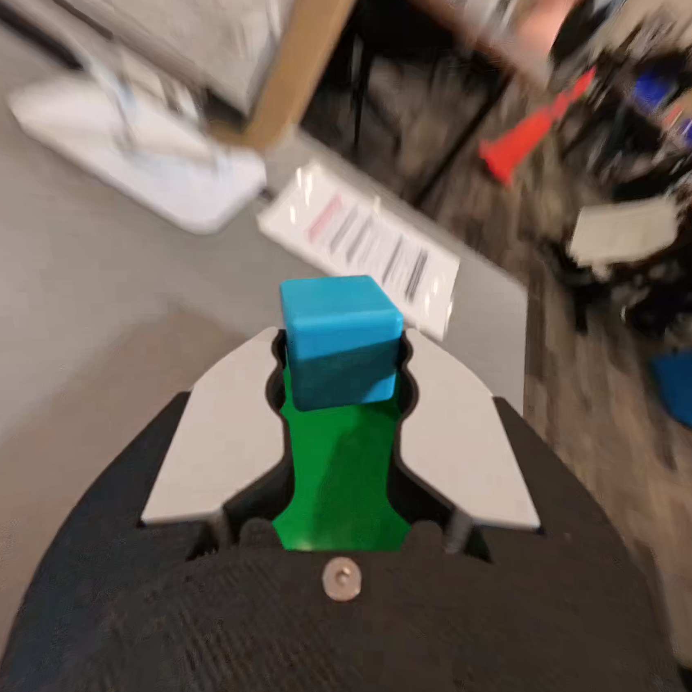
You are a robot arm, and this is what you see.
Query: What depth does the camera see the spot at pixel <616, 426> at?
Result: The spot at pixel <616, 426> sits about 1.74 meters away.
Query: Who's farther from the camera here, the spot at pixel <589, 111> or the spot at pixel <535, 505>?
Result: The spot at pixel <589, 111> is the farther one.
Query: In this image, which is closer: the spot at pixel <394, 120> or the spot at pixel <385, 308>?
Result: The spot at pixel <385, 308>.
